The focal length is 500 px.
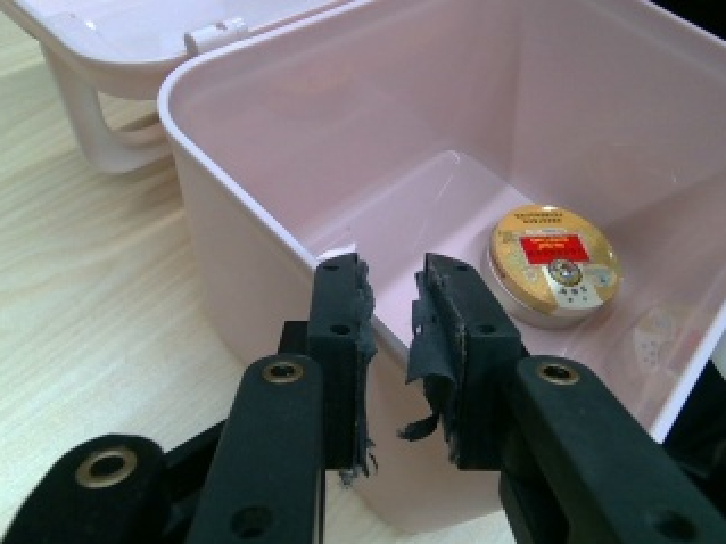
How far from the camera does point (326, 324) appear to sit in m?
0.08

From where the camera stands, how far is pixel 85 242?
252mm

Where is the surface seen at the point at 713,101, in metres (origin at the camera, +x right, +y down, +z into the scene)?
(0.157, -0.077, 0.225)

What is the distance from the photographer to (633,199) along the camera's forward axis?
274mm

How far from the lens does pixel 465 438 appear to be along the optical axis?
80 mm

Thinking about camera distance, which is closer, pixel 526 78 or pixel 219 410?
pixel 219 410

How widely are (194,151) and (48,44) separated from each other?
111mm

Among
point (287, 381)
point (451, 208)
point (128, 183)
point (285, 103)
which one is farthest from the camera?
point (451, 208)

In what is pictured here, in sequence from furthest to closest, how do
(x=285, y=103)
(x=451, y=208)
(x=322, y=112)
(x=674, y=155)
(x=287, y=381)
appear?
1. (x=451, y=208)
2. (x=674, y=155)
3. (x=322, y=112)
4. (x=285, y=103)
5. (x=287, y=381)

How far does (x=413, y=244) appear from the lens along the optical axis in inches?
11.31

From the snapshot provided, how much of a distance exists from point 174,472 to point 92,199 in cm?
25.0

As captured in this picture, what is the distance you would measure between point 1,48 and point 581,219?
38.6 centimetres

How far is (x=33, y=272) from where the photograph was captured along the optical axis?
0.780ft

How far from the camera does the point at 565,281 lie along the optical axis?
257 mm

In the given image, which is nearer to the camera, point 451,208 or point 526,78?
point 526,78

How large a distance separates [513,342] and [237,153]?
145mm

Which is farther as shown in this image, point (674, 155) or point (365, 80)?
point (674, 155)

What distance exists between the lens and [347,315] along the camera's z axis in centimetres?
8.3

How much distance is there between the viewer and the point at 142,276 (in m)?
0.25

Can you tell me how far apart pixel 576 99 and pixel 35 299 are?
0.29 meters

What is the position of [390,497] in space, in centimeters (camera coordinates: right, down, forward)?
(1.0, 8.2, 17.9)

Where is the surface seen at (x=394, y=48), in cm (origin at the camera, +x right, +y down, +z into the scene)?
(1.4, -10.0, 22.3)

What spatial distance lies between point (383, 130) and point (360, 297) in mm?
190
